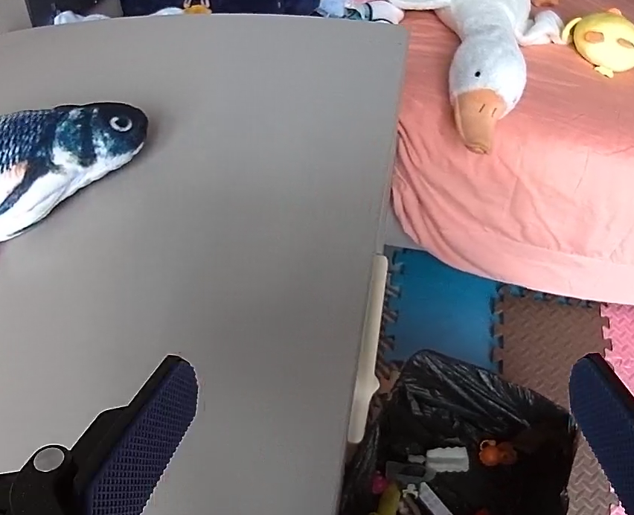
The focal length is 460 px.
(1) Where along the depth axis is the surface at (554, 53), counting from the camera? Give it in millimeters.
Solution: 884 millimeters
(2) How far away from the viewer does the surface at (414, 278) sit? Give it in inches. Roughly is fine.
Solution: 43 inches
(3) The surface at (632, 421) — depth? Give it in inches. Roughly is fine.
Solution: 3 inches
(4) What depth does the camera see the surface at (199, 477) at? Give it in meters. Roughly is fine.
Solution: 0.16 meters
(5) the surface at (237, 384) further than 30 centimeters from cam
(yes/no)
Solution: No
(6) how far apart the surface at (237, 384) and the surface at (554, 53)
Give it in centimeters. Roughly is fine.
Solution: 105 centimeters
